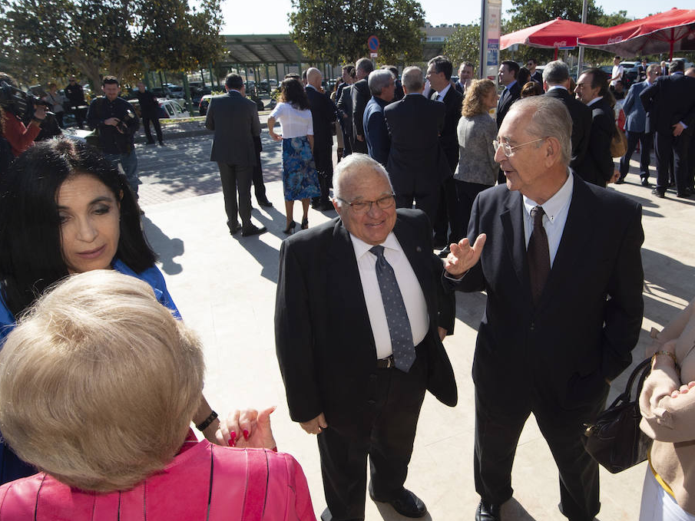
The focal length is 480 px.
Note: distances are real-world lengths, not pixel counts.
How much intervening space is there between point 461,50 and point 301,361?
1638 inches

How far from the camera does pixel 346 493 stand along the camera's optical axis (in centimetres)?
232

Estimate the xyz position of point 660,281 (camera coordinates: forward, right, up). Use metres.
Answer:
(4.74, 3.37, -0.23)

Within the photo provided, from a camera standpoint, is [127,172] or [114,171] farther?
[127,172]

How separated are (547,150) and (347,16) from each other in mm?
26998

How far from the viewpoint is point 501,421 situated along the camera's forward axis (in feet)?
7.26

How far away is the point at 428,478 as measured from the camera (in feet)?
9.19

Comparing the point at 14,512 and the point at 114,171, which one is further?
the point at 114,171

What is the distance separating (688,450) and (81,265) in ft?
7.13

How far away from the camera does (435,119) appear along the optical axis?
5.11 m

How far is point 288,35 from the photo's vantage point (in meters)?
33.5

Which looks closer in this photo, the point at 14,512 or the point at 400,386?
the point at 14,512

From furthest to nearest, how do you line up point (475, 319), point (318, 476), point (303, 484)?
point (475, 319) > point (318, 476) > point (303, 484)

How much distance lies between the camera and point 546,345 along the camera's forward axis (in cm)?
194

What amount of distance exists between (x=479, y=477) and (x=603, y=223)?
146 cm

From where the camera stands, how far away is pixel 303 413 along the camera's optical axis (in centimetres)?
214

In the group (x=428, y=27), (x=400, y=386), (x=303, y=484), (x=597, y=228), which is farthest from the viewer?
(x=428, y=27)

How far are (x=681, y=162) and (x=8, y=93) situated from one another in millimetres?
9220

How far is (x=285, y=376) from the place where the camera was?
2103 mm

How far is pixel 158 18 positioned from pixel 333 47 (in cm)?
1056

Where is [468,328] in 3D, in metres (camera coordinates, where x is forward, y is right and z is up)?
(4.30, 1.12, -0.63)

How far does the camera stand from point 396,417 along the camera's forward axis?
233 centimetres

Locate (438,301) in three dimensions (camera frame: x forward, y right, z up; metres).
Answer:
(2.40, 0.47, -0.21)
